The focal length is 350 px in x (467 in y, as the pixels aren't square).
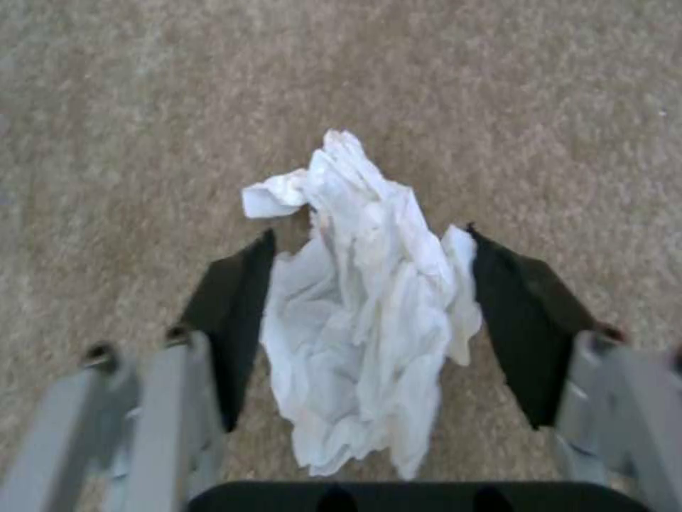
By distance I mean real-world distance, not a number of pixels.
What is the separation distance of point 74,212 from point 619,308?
231mm

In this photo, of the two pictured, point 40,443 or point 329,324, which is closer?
point 40,443

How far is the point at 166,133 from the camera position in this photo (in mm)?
148

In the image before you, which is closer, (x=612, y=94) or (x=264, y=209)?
(x=264, y=209)

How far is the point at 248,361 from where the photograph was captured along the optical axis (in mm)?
95

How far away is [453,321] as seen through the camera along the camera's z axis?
0.414 feet

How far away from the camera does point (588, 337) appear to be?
2.98 inches

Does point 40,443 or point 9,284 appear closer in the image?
point 40,443

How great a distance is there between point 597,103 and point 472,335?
11.7 centimetres

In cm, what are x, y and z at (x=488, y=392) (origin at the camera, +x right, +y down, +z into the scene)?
(5.9, 4.0, 13.8)

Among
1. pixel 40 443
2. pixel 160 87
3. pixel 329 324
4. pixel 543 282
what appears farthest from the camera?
pixel 160 87

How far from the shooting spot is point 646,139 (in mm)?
166

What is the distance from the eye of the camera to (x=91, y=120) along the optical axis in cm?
14.7

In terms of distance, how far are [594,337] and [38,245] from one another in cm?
18.6

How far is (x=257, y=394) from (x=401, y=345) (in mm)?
57

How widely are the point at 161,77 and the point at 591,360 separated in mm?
174

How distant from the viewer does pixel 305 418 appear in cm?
12.3

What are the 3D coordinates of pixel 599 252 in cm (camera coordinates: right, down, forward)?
(11.5, -0.2, 15.3)

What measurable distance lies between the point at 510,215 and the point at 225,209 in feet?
0.406

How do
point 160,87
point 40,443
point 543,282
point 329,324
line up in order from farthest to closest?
point 160,87 > point 329,324 > point 543,282 > point 40,443

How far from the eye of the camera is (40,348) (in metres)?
0.129

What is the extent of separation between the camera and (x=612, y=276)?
0.497ft

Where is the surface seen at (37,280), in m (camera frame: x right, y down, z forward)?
(-0.118, 0.006, 0.133)
